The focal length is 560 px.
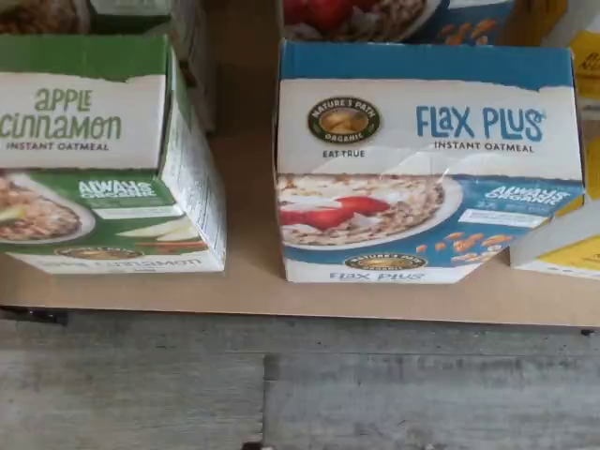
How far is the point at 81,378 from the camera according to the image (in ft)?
1.58

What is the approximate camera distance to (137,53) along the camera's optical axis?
0.24 meters

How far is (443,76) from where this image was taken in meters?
0.23

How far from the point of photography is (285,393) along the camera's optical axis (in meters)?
0.48

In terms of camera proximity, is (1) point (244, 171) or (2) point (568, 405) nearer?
(1) point (244, 171)

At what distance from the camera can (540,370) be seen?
19.06 inches

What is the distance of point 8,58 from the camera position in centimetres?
23.5

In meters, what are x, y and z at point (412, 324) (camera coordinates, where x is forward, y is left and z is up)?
(0.491, -0.091, -0.078)

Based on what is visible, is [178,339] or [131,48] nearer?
[131,48]

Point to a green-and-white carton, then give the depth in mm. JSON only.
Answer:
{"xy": [93, 159], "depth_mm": 224}

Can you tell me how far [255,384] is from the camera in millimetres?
481

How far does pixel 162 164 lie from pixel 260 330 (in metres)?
0.29

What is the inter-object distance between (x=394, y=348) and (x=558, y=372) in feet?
0.46

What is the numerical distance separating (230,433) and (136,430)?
0.08m

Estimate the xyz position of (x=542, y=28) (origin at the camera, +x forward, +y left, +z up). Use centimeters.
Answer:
(37.9, -15.6, 13.7)

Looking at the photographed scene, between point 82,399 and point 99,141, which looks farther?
point 82,399

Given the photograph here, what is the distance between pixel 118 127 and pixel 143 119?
10 millimetres

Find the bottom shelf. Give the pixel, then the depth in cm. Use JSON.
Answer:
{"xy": [252, 297], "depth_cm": 41.8}

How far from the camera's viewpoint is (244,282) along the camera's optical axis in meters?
0.42
